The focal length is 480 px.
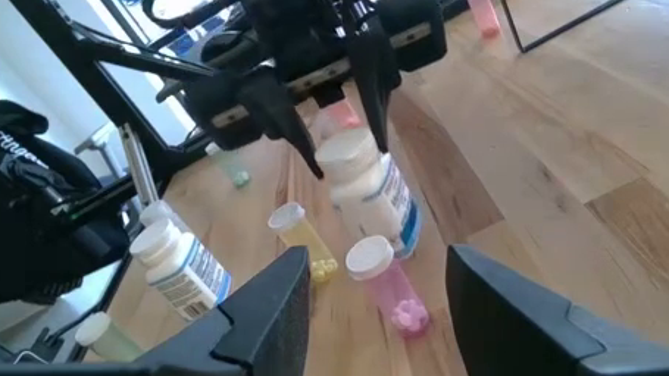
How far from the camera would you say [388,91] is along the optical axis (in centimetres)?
31.0

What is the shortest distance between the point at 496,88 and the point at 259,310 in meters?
0.438

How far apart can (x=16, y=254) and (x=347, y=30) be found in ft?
5.610

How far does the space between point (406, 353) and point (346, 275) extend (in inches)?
3.64

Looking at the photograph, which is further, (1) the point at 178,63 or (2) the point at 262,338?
(1) the point at 178,63

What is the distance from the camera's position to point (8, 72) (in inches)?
95.08

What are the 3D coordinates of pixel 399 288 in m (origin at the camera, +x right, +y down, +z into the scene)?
(0.036, 0.056, 0.263)

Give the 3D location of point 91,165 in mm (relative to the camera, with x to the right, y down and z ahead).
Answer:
(-923, -87, 1814)

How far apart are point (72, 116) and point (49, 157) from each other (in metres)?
1.095

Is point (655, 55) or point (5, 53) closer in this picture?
point (655, 55)

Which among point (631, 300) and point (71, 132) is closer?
point (631, 300)

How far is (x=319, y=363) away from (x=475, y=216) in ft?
0.477

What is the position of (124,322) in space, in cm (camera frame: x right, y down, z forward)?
(-20.7, 13.3, 47.1)

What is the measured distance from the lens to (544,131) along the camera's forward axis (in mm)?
370

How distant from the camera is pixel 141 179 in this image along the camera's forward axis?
705 mm

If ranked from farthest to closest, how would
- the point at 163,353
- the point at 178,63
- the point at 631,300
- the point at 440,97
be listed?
the point at 178,63, the point at 440,97, the point at 631,300, the point at 163,353

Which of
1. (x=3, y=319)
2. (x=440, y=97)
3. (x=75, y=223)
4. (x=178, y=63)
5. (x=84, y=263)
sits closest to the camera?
(x=440, y=97)

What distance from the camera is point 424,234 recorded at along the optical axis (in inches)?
13.68

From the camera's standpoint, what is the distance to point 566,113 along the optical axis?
14.63 inches

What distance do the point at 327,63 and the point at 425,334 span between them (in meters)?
0.185

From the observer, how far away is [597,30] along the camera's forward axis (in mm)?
450

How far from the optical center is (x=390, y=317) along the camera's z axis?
27.6 centimetres

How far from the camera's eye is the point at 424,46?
1.060 feet
